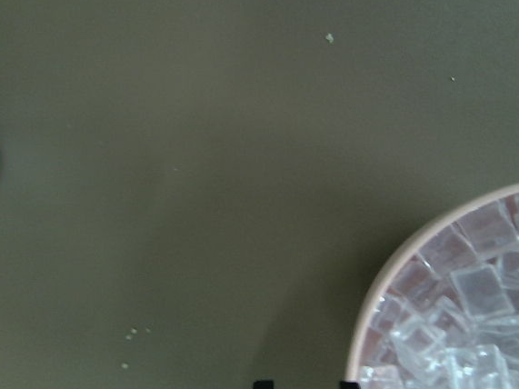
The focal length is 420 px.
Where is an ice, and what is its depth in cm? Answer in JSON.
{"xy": [484, 297], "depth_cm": 20.6}
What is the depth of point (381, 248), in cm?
27.7
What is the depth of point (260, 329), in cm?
28.4
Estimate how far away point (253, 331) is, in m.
0.284
